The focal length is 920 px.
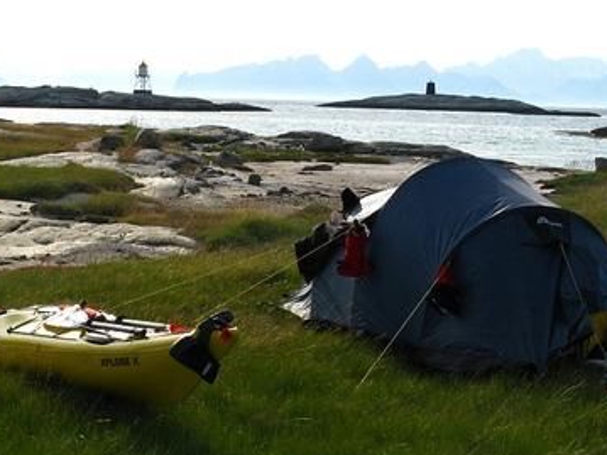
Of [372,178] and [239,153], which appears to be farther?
[239,153]

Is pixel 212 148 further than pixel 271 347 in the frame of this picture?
Yes

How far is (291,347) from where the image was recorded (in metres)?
11.6

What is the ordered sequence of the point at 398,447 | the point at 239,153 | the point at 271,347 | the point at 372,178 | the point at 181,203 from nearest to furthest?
the point at 398,447 → the point at 271,347 → the point at 181,203 → the point at 372,178 → the point at 239,153

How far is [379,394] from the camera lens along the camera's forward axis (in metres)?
9.97

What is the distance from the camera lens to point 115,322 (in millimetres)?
9306

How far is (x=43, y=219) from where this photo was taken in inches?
1031

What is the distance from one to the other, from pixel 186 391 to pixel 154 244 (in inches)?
589

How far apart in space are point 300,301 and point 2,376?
6380 mm

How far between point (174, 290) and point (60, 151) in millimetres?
38798

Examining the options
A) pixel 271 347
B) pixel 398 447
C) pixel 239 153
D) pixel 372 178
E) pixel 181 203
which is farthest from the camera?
pixel 239 153

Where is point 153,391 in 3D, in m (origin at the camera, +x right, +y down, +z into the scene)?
(-1.35, 1.47, 8.22)

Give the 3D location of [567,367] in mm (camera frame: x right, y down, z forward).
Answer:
(3270, 1745, 11668)

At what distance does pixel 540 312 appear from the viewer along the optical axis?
1169 cm

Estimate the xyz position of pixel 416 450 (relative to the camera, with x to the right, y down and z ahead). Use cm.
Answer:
(101, 199, 829)

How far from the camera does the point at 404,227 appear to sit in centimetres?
1277

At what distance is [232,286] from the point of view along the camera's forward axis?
51.5ft

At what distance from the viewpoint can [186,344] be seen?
314 inches

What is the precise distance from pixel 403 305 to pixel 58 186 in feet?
75.6

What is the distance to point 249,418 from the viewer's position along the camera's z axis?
8694 mm

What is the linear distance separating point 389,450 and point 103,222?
19752 millimetres

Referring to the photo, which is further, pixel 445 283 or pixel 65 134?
pixel 65 134

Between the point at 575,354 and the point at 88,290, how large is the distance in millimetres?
7822
